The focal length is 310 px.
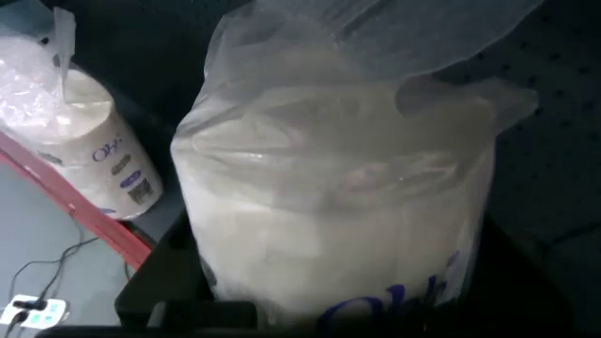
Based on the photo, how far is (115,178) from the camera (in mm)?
301

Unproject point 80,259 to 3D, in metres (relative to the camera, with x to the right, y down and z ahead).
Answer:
(-0.856, 0.349, 1.161)

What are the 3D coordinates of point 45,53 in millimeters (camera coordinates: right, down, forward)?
(-228, -102, 267)

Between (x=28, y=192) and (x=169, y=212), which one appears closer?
(x=169, y=212)

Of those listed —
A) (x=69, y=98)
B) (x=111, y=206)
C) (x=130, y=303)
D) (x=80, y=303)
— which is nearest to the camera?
(x=130, y=303)

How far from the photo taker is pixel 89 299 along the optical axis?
109.8cm

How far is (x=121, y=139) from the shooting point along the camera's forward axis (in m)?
0.280

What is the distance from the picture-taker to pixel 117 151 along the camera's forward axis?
0.925 feet

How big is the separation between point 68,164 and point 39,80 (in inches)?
2.82

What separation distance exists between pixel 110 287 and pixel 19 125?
109.4cm

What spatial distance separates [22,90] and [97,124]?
7.0 cm

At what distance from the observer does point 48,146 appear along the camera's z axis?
24.5 centimetres

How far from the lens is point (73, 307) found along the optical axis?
3.562ft

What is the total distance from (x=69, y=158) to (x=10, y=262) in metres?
1.283

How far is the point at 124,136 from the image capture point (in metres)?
0.284

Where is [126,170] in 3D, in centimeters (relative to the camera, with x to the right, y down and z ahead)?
(-17.8, 0.1, 30.6)

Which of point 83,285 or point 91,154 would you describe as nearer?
point 91,154

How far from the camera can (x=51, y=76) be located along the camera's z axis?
0.243 metres

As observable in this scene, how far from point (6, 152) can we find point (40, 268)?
0.944 metres

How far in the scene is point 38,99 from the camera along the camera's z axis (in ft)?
0.782

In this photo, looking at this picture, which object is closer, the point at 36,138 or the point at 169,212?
the point at 36,138

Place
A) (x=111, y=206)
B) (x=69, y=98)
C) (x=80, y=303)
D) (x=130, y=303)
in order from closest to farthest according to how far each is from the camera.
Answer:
(x=130, y=303) < (x=69, y=98) < (x=111, y=206) < (x=80, y=303)
